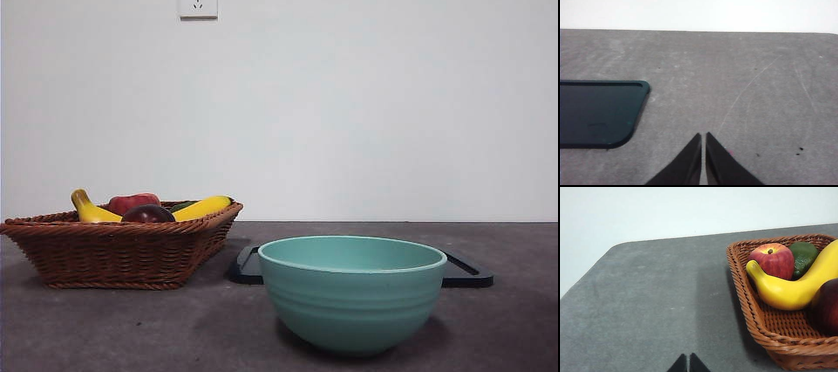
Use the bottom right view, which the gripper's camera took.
alignment move for the red apple at pixel <772, 260>? Answer: About 119 millimeters right and 18 millimeters up.
Along the approach direction, how far must the gripper still advance to reach the red apple at pixel <772, 260>? Answer: About 222 millimeters.
Distance from the jaw tips to the dark green avocado-like fruit at pixel <803, 257> along the approach axis? Answer: About 261 millimeters along the axis.
How far does the camera sit from the yellow banana at pixel <797, 283>? Answer: I'd say 300 millimeters.
What depth would a depth sensor at the camera report for the plum at pixel <831, 306>? Answer: I'd estimate 255 millimeters.
How far laterally do the gripper fingers have to travel to be aligned with the dark green avocado-like fruit at pixel <803, 257>? Answer: 181 millimeters right.
Along the gripper frame's vertical axis, how far is the dark green avocado-like fruit at pixel <803, 257> from where the gripper points? Answer: Just 16 millimeters up.
How far must the arm move sideways so the gripper is aligned with the yellow banana at pixel <797, 283>? Answer: Estimate: 142 millimeters right.
